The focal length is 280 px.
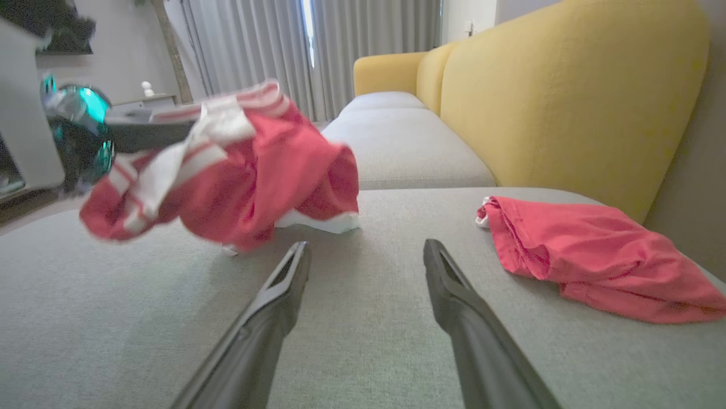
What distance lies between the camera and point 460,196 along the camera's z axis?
17.29 inches

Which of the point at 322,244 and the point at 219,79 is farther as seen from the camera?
the point at 219,79

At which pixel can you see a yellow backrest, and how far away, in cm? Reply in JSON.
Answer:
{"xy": [566, 85], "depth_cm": 49.5}

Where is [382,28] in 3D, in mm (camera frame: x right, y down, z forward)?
(217, -2255, 3129)

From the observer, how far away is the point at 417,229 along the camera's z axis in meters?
0.35

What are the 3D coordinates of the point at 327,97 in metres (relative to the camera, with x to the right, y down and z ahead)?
(-0.452, -1.628, 3.514)

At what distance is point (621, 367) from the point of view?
0.619 feet

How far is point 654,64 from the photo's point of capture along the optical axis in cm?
44.9

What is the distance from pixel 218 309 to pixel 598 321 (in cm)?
32.4

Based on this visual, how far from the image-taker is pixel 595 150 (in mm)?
526

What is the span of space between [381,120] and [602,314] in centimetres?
109.3

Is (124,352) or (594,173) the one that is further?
(594,173)

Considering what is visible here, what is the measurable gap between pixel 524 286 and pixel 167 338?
31.7 cm

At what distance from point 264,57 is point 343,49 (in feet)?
3.19

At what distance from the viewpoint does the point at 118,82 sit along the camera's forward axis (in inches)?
94.23

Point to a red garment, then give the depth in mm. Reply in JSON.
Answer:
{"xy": [596, 255], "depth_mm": 237}

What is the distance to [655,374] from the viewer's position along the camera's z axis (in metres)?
0.18

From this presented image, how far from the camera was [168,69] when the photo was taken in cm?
293.7
